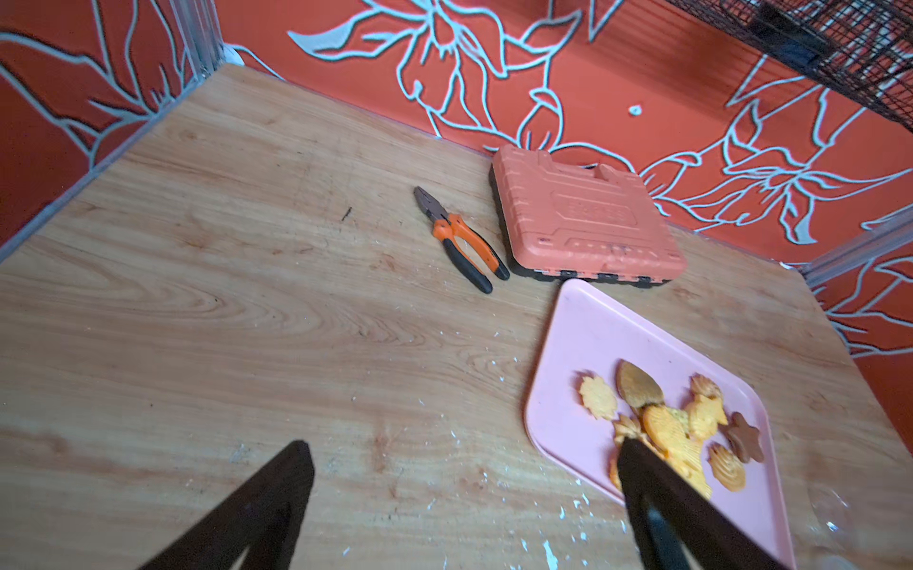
### Does the pink tray at x=597, y=333 lie closer than 0.2 m to the tips of the claw?
No.

### If I'm looking through this camera, how far away is the orange case at x=585, y=226 (m)?
0.422

### How far ahead, along the approach direction, is the pliers at x=451, y=226 from the gripper fingers (m)?
0.325

